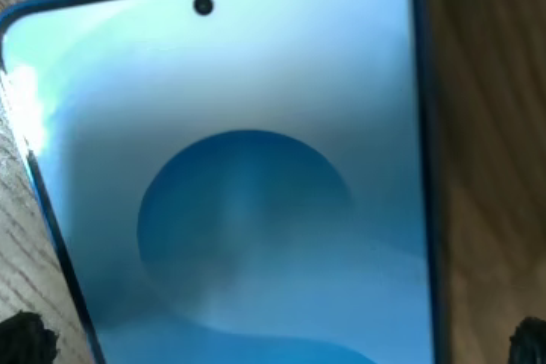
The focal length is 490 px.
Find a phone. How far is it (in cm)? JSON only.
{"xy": [214, 94], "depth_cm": 9.3}
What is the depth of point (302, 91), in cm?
9.4
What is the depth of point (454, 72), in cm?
10.1
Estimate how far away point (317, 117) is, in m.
0.096
